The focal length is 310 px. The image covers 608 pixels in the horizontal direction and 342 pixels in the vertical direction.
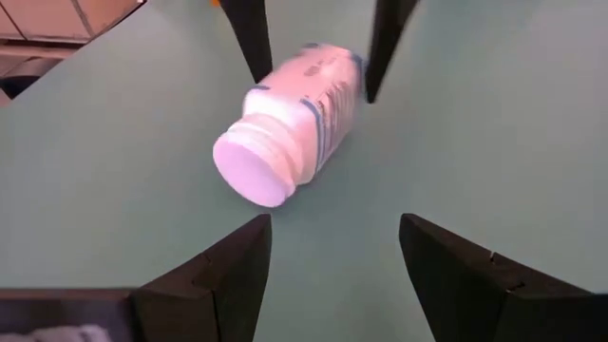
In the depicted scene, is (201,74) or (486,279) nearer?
(486,279)

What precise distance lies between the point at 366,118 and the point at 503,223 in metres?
0.09

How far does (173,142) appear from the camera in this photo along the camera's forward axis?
0.18m

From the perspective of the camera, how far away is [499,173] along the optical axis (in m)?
0.16

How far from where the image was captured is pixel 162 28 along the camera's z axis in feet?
0.90

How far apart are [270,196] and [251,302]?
1.99 inches

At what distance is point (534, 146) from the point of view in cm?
17.8

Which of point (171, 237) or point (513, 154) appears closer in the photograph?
point (171, 237)

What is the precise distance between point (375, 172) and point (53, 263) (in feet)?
0.50

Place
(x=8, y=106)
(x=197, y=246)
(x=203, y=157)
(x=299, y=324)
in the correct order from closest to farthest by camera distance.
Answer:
(x=299, y=324) → (x=197, y=246) → (x=203, y=157) → (x=8, y=106)

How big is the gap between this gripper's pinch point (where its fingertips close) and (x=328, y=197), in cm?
4.4

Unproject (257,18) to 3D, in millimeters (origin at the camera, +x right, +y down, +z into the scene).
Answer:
(-22, -73, 145)

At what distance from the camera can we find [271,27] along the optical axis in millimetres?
277

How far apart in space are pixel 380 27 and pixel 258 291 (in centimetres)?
12.2

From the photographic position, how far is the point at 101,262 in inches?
5.04

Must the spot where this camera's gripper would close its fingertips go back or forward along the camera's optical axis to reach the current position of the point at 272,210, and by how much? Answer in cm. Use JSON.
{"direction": "forward", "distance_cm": 3.8}

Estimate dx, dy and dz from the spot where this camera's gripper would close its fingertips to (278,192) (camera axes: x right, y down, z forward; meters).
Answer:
(-0.021, -0.011, 0.012)

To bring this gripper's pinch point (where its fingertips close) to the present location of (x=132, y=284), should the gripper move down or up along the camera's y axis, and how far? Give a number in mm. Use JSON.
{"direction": "down", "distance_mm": 26}

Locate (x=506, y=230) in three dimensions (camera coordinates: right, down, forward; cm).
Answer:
(9.3, 2.7, 14.1)

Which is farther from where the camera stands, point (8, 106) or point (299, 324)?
point (8, 106)

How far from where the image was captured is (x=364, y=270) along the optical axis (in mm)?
128

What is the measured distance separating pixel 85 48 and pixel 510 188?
31.8 centimetres

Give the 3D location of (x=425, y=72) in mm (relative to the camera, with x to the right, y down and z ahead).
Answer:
(90, -75, 228)

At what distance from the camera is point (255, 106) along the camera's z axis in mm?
126

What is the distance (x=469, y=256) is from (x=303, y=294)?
0.228ft

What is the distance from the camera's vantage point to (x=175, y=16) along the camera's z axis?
29.0cm

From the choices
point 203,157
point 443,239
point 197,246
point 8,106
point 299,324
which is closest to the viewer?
point 443,239
